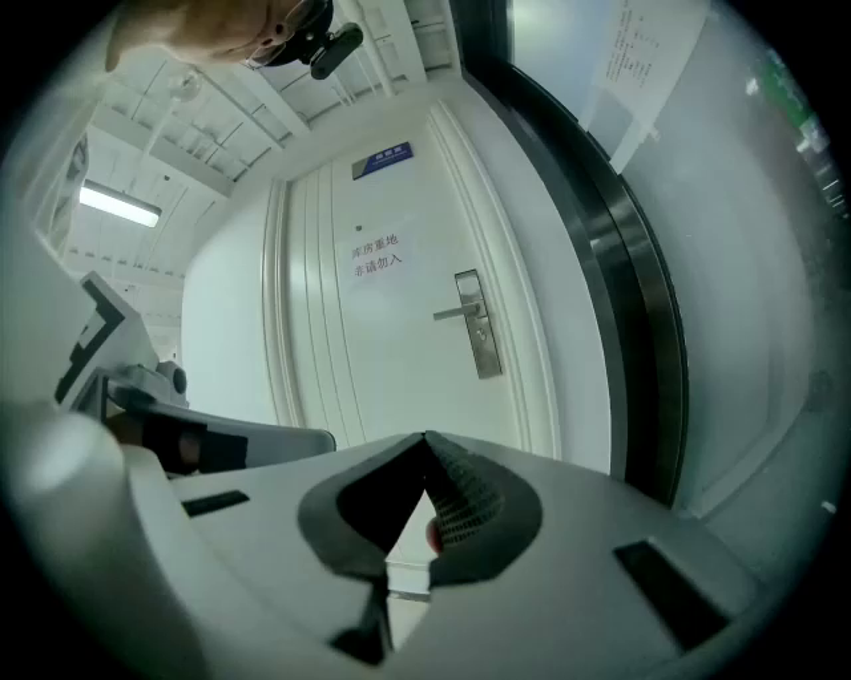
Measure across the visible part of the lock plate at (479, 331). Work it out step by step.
Real size: about 32.6 cm
Edge pixels: (466, 271), (491, 376)
Size in the image = sqrt((491 - 466)^2 + (376 - 271)^2) = 108 px
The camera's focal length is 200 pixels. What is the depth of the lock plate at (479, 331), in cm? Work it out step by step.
Depth = focal length * real size / size in the image = 200 * 32.6 / 108 = 60.4 cm
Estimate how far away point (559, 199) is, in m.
0.504
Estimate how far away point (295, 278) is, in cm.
78.4
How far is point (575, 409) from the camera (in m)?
0.466
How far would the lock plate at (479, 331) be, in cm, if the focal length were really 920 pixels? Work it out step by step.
Depth = focal length * real size / size in the image = 920 * 32.6 / 108 = 277.7 cm
